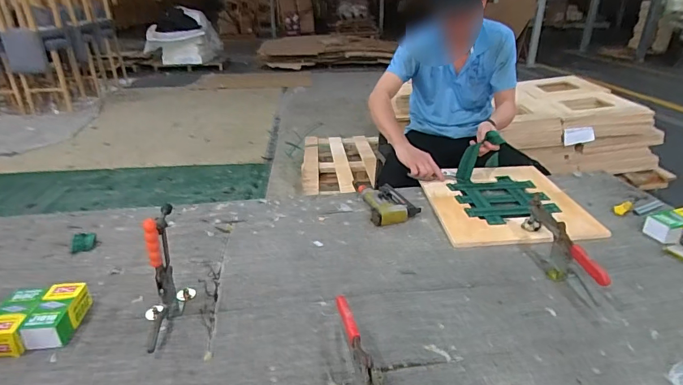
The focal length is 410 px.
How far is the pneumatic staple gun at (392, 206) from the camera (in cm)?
118.9
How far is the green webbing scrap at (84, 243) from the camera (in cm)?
103.1
